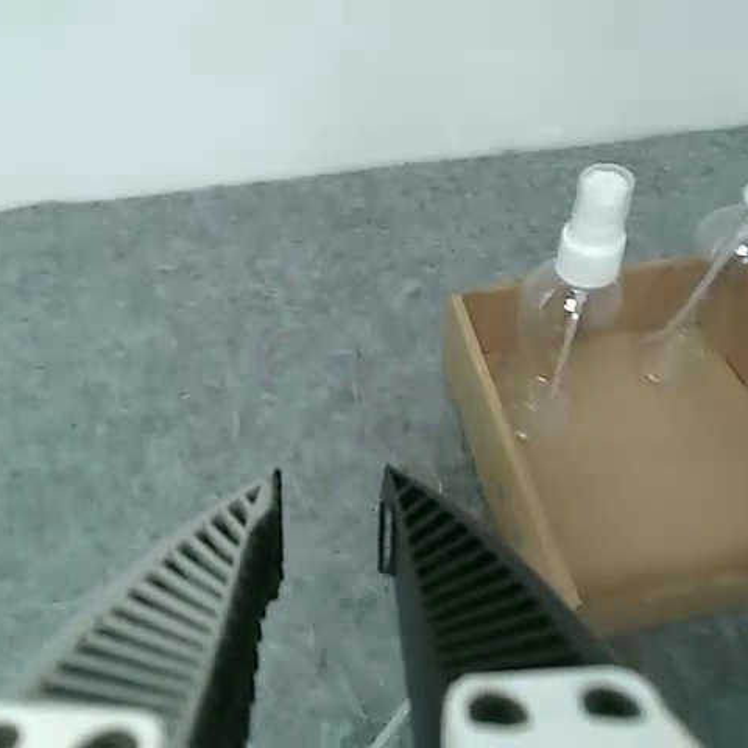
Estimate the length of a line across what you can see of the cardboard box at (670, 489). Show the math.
Actual size ≈ 15.4 cm
Endpoints: (635, 269), (690, 615)
Size in pixels = √((690 − 635)² + (615 − 269)²) = 350 px
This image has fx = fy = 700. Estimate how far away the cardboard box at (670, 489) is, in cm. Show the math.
Distance = focal length × actual size / size in pixels = 700 × 15.4 / 350 = 30.8 cm
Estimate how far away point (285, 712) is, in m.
0.269
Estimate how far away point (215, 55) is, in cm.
40.0
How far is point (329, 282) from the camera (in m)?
0.385
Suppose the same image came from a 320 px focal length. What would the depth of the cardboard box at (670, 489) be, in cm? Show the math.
Distance = focal length × actual size / size in pixels = 320 × 15.4 / 350 = 14.1 cm
